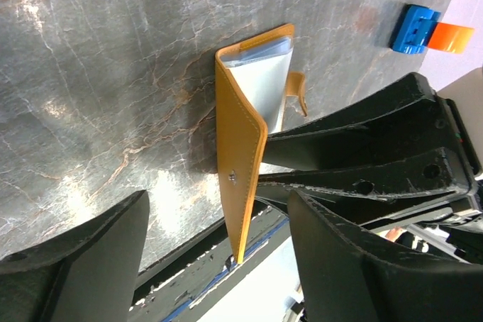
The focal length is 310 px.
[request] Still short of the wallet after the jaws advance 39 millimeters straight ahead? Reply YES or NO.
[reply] YES
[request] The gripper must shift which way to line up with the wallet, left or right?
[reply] right
